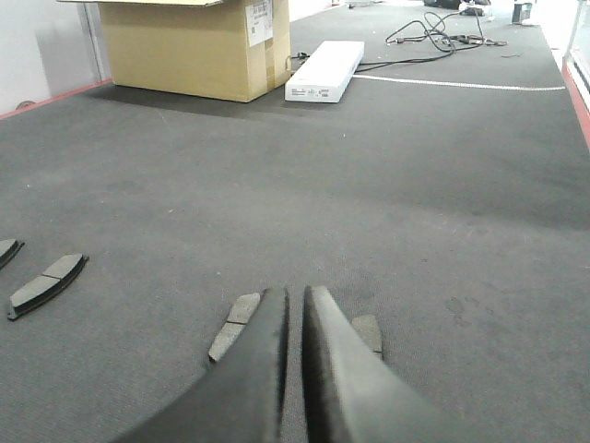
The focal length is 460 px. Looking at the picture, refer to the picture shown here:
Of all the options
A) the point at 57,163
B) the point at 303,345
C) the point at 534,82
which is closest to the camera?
the point at 303,345

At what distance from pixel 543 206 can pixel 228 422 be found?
715 mm

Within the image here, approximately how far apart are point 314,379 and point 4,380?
449 millimetres

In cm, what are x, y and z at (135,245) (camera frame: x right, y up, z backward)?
(-21.3, -5.2, -60.8)

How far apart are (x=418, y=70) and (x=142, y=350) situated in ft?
4.071

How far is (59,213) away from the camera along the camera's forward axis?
68.8 centimetres

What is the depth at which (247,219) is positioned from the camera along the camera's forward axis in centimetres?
66.0

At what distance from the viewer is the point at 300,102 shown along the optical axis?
115.9cm

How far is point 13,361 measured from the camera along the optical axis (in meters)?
0.443

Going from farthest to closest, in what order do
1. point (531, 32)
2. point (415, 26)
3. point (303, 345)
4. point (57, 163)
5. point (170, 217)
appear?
1. point (415, 26)
2. point (531, 32)
3. point (57, 163)
4. point (170, 217)
5. point (303, 345)

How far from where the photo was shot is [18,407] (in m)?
0.398

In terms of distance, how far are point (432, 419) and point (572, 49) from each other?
5.422 feet

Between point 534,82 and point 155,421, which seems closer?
point 155,421

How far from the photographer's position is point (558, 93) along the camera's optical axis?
1.160m

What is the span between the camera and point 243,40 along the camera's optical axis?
108.0 centimetres

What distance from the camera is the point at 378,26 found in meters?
2.226

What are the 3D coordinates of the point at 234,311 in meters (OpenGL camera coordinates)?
(-0.064, -0.109, -0.475)

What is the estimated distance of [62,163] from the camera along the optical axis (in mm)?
850

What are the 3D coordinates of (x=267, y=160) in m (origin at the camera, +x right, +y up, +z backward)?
(-0.052, 0.086, -0.846)

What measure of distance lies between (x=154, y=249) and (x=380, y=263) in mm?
291

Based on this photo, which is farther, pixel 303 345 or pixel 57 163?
pixel 57 163

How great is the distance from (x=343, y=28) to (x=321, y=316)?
232.4 cm

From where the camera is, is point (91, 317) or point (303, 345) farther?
point (91, 317)
